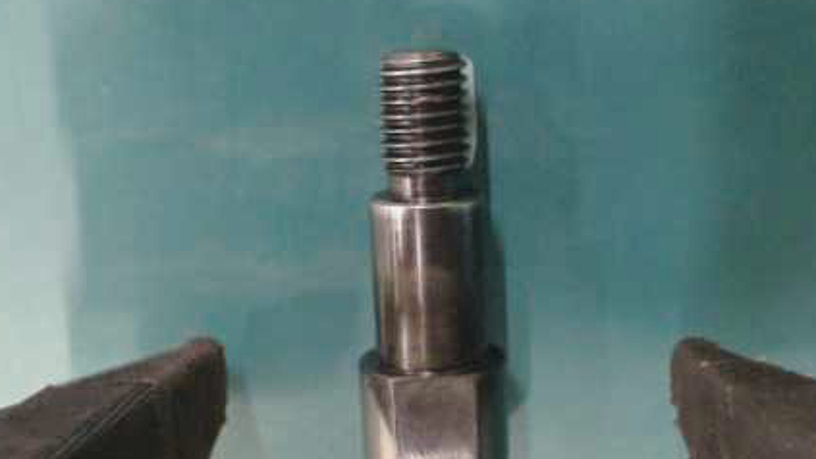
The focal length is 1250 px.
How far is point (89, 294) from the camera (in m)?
0.16
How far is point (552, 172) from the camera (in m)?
0.17
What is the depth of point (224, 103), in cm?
15.8
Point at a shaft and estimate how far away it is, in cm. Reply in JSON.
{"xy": [425, 371], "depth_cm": 15.7}
